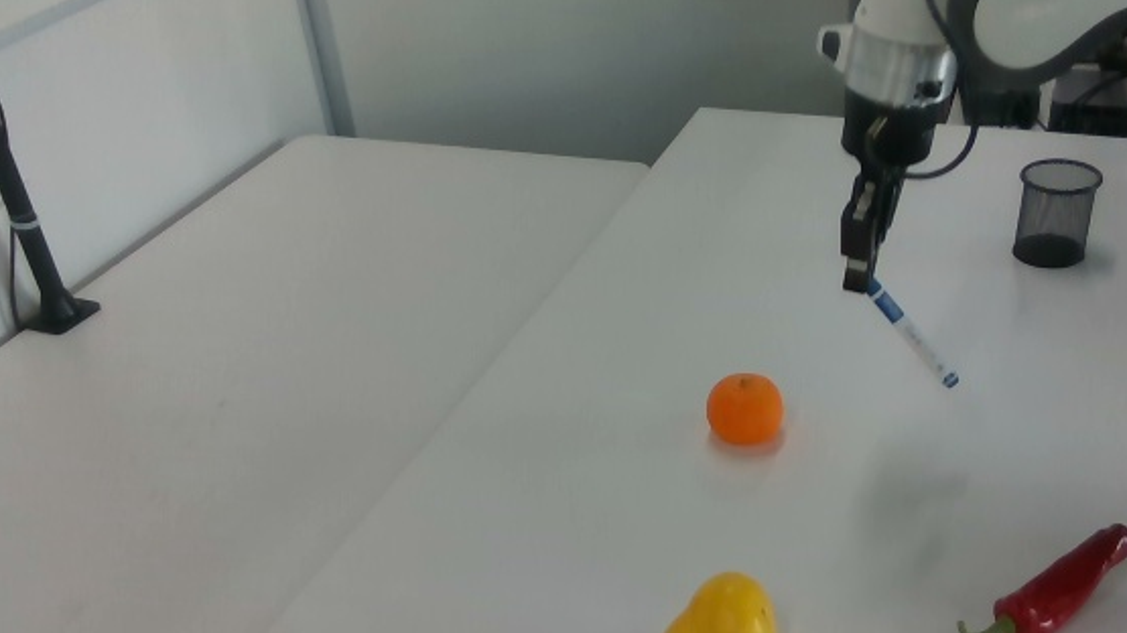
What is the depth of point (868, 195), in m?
1.021
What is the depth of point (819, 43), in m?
1.047
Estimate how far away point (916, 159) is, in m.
1.011
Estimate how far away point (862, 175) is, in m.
1.020
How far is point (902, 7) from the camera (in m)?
0.931
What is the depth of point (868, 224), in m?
1.012
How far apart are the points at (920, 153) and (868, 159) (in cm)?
4.3
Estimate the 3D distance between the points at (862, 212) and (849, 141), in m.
0.060
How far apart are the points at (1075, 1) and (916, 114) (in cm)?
19.1
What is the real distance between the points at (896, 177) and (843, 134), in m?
0.065
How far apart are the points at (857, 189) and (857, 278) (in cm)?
9.3
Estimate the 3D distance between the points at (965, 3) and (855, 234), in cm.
23.2
